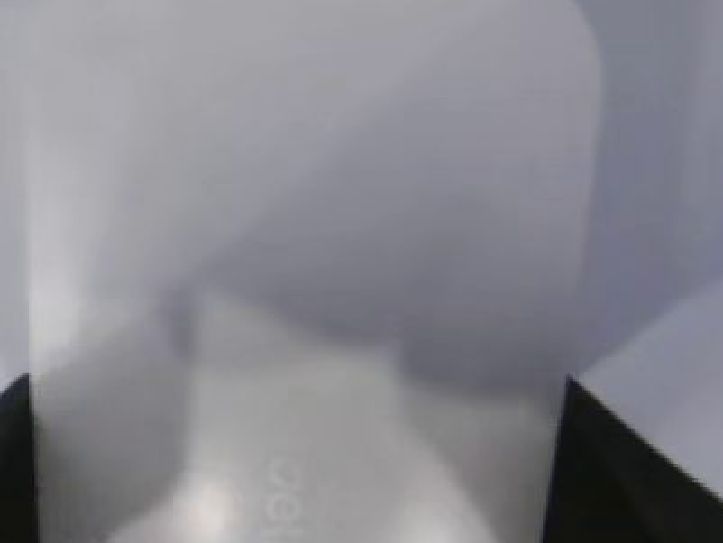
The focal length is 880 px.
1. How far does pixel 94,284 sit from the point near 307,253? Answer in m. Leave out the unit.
0.024
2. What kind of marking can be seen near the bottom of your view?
Faint, pale raised-looking lettering
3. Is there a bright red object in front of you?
No, everything in view is grey, whitish or black.
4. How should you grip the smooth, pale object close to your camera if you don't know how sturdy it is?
Gently, with light pressure
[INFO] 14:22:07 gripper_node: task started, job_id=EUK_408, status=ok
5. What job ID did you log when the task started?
The logged job ID is EUK_408.
